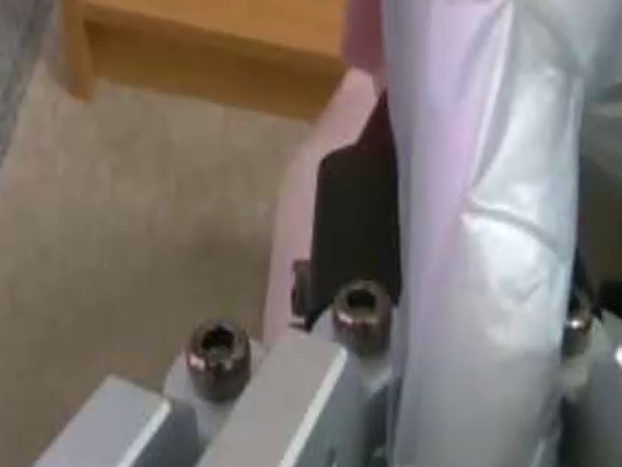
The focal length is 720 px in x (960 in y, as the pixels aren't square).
- So how far away from us is the spot at pixel (80, 207) in this picture? I need it in m.
= 0.463
- So how far away from us is the spot at pixel (69, 118) in this picture? I need it in m.
= 0.488
- So how far away from us is the spot at pixel (228, 221) in this picture? I need it in m.
= 0.475
- So how far away from us is the spot at pixel (236, 82) in this picture? I need it in m.
= 0.492
